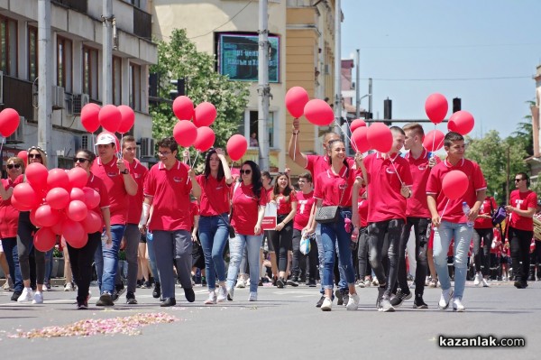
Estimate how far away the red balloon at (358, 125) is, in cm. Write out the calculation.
Opposite edges: (349, 129), (365, 122)
Physical size ≈ 21.2 cm
Size in pixels = √((365 − 349)² + (129 − 122)²) = 17 px
Focal length ≈ 1390 px
Distance from the camera = focal length × physical size / size in pixels = 1390 × 21.2 / 17 = 1733.4 cm
